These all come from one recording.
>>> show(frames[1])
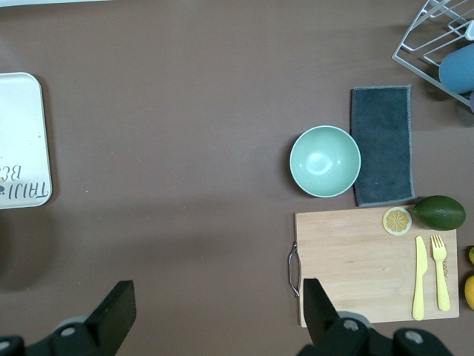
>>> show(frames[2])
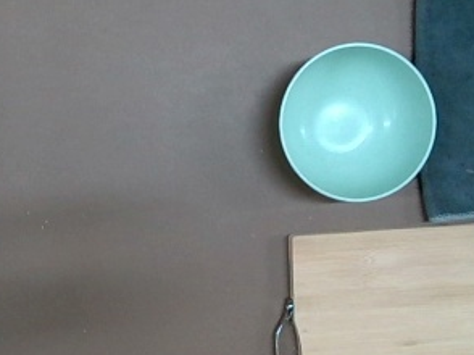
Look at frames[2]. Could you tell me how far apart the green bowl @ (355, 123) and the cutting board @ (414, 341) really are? 209 millimeters
